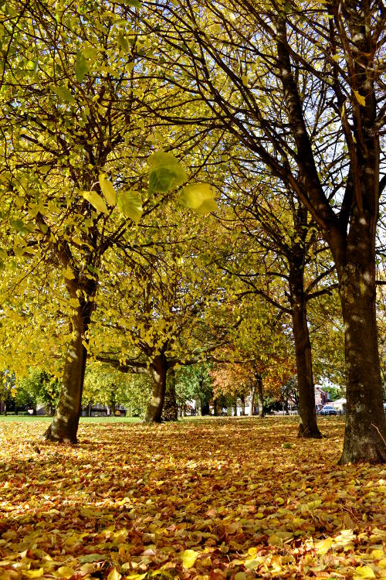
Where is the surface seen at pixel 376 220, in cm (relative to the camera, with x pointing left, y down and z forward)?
(-257, -98, 581)

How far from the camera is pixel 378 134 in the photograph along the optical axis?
217 inches

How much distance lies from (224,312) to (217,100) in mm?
11277

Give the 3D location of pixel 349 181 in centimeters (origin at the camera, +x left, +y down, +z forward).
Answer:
(-243, -168, 643)

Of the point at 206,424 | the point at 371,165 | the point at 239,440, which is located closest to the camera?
the point at 371,165

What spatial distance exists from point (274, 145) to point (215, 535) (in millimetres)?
4861

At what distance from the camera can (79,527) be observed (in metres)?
3.69

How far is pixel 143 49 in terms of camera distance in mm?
6277

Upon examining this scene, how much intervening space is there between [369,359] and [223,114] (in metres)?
5.98

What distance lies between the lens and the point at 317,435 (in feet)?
33.5

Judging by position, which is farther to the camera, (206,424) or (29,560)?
(206,424)

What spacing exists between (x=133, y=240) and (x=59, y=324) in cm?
440

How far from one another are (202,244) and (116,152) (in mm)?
3877

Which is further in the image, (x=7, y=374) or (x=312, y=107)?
(x=7, y=374)

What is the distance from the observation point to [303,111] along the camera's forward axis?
8.55m

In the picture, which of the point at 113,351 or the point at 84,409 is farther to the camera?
the point at 84,409

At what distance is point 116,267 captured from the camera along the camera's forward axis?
33.0ft

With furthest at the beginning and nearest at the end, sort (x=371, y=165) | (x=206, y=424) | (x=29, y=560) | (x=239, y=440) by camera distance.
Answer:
(x=206, y=424) → (x=239, y=440) → (x=371, y=165) → (x=29, y=560)

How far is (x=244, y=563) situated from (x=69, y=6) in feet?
19.7

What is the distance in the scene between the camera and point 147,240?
9078 millimetres

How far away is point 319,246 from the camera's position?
11.9 metres

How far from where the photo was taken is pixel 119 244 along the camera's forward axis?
26.0 ft

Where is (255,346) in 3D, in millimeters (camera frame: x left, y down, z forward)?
(-2049, 1848, 13492)
